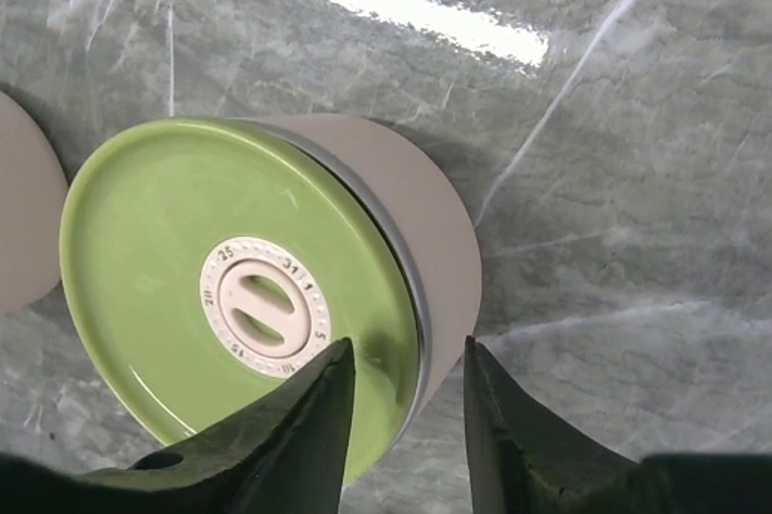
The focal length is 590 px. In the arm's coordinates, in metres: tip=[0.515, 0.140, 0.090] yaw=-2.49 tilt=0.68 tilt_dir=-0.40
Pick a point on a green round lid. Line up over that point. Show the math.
Green round lid: at (188, 206)
Going straight down, the gripper lands at: (405, 353)
Error right in the image: about -0.062 m
Error up in the image: about 0.035 m
Image right, in the arm's axes = (cos(yaw), sin(yaw)) = (cos(-2.49), sin(-2.49)) = (-0.795, -0.606)
Image up, in the arm's axes = (-sin(yaw), cos(yaw)) = (0.606, -0.795)
Move = error right * image right + error up * image up = -0.062 * (-0.795, -0.606) + 0.035 * (0.606, -0.795) = (0.071, 0.010) m
New position = tip + move = (0.515, 0.140) + (0.071, 0.010) = (0.586, 0.150) m
Distance to move = sqrt(0.071^2 + 0.010^2) = 0.072 m
Already lined up (within 0.02 m)? 0.072 >= 0.02, so no
